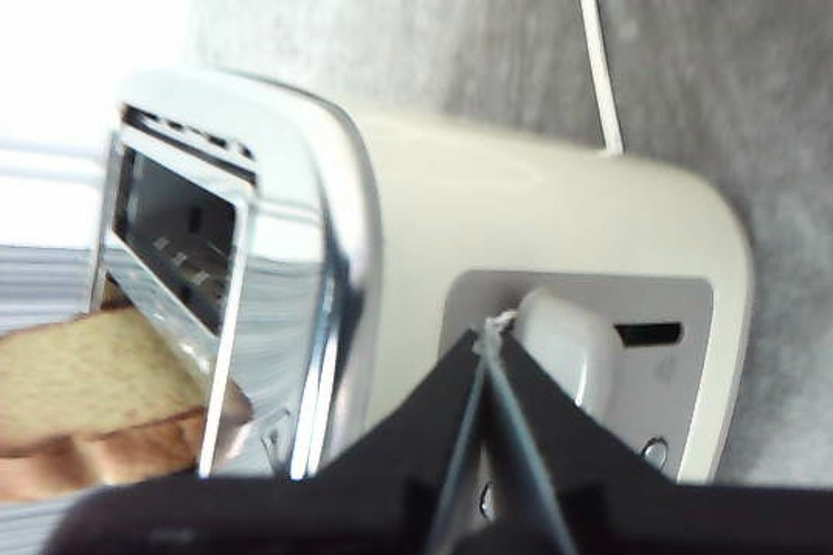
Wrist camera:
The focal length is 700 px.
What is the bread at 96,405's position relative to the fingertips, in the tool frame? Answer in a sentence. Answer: The fingertips will meet the bread at 96,405 after a gripper-frame move of 0.120 m left, 0.060 m down and 0.061 m forward.
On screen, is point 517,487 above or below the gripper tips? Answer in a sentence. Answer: Point 517,487 appears below the gripper tips in the 2D image.
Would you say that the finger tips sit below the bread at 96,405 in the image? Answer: No.
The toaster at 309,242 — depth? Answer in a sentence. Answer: The distance from the camera to the toaster at 309,242 is 0.157 m.
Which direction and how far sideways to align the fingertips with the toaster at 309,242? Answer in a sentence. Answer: The horizontal offset in the image from the tool tip to the toaster at 309,242 is 0.042 m left.
